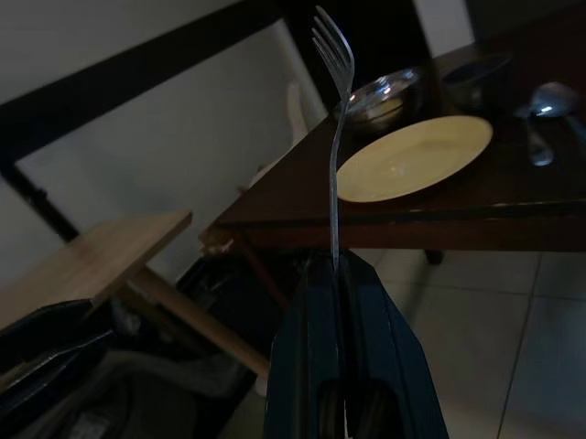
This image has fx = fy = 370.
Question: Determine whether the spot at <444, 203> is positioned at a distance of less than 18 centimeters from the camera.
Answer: nope

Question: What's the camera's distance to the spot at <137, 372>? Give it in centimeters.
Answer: Approximately 99.4 centimeters.

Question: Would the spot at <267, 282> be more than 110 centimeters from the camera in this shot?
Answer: nope

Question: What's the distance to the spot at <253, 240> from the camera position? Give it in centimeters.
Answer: 70.4 centimeters, roughly.

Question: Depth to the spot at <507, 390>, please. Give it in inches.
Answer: About 33.7 inches from the camera.

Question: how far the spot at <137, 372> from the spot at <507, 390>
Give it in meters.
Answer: Estimated: 0.922 meters.

